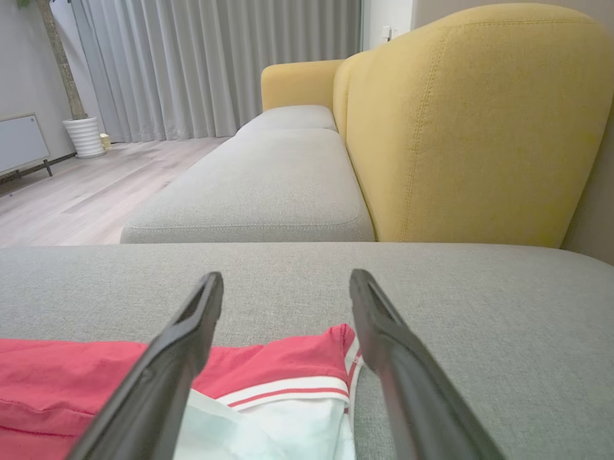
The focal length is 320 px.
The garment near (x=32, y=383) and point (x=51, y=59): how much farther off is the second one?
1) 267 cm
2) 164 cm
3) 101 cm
1
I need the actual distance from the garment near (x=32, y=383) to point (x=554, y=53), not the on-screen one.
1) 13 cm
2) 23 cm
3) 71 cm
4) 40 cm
3
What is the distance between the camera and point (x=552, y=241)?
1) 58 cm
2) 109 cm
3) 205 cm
1
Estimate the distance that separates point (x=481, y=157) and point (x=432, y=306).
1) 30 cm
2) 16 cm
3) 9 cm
1
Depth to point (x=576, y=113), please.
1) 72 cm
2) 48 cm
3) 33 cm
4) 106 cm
2
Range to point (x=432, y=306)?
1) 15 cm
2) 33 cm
2
